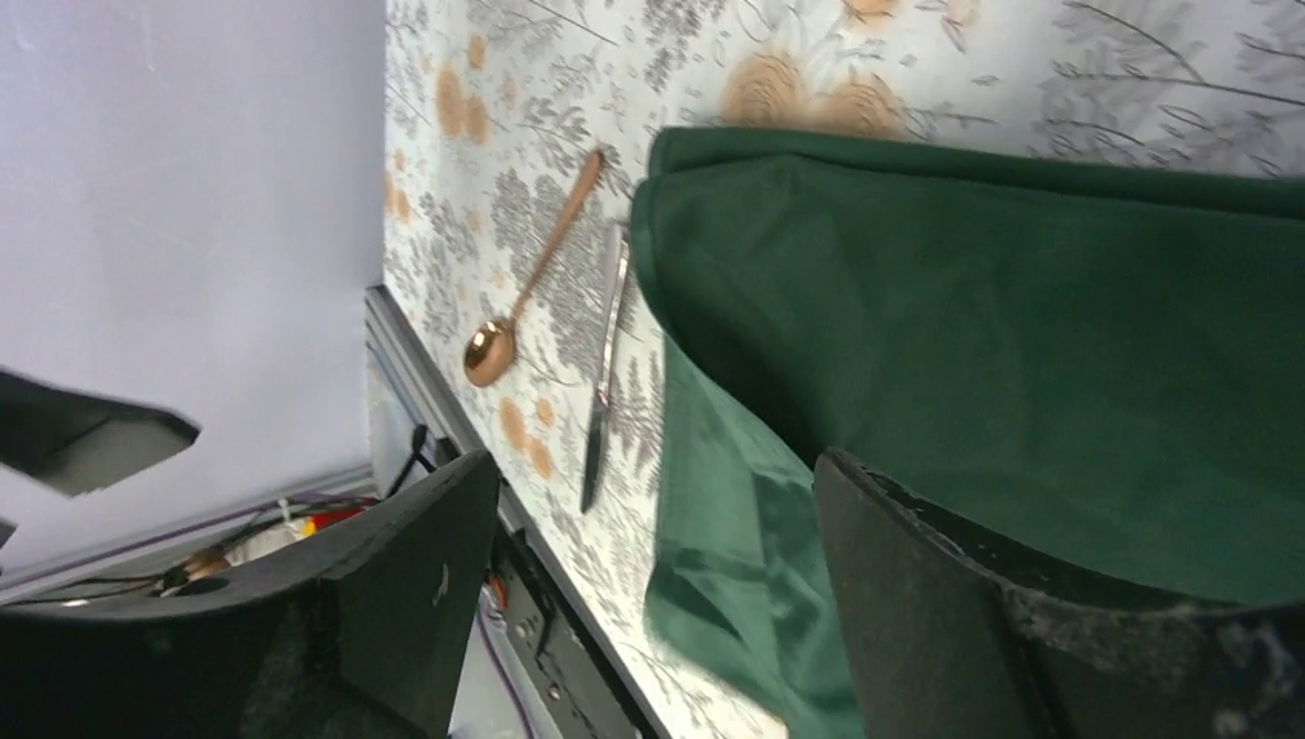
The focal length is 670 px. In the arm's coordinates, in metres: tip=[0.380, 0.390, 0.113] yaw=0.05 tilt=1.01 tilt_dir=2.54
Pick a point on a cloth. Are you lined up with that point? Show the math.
Cloth: pixel (1004, 322)
Going straight down, the gripper lands at: (916, 365)
Gap right in the image ~ 0.025 m
Gap up in the image ~ 0.019 m
Image right, in the arm's axes = (cos(yaw), sin(yaw)) = (cos(0.05), sin(0.05)) = (0.999, 0.050)
Image up, in the arm's axes = (-sin(yaw), cos(yaw)) = (-0.050, 0.999)
Move = gap right * image right + gap up * image up = 0.025 * (0.999, 0.050) + 0.019 * (-0.050, 0.999) = (0.024, 0.020) m
Goal = tip + move = (0.380, 0.390) + (0.024, 0.020) = (0.404, 0.410) m
Distance to move = sqrt(0.024**2 + 0.020**2) = 0.031 m
Lined up (within 0.02 m)? 0.031 >= 0.02, so no
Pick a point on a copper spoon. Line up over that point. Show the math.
Copper spoon: pixel (491, 347)
Going straight down, the gripper lands at: (916, 365)
Gap right in the image ~ -0.297 m
Gap up in the image ~ -0.059 m, after correcting for the viewing angle (in raw pixels, the point is above the landing spot)
Image right, in the arm's axes = (cos(yaw), sin(yaw)) = (cos(0.05), sin(0.05)) = (0.999, 0.050)
Image up, in the arm's axes = (-sin(yaw), cos(yaw)) = (-0.050, 0.999)
Move = gap right * image right + gap up * image up = -0.297 * (0.999, 0.050) + (-0.059) * (-0.050, 0.999) = (-0.294, -0.074) m
Goal = tip + move = (0.380, 0.390) + (-0.294, -0.074) = (0.086, 0.316) m
Distance to move = sqrt((-0.294)**2 + (-0.074)**2) = 0.303 m
Lined up before the move (within 0.02 m)? 0.303 >= 0.02, so no
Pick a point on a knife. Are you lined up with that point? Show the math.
Knife: pixel (613, 291)
Going straight down, the gripper lands at: (916, 365)
Gap right in the image ~ -0.165 m
Gap up in the image ~ -0.003 m
Image right, in the arm's axes = (cos(yaw), sin(yaw)) = (cos(0.05), sin(0.05)) = (0.999, 0.050)
Image up, in the arm's axes = (-sin(yaw), cos(yaw)) = (-0.050, 0.999)
Move = gap right * image right + gap up * image up = -0.165 * (0.999, 0.050) + (-0.003) * (-0.050, 0.999) = (-0.165, -0.011) m
Goal = tip + move = (0.380, 0.390) + (-0.165, -0.011) = (0.215, 0.379) m
Distance to move = sqrt((-0.165)**2 + (-0.011)**2) = 0.165 m
Lined up (within 0.02 m)? 0.165 >= 0.02, so no
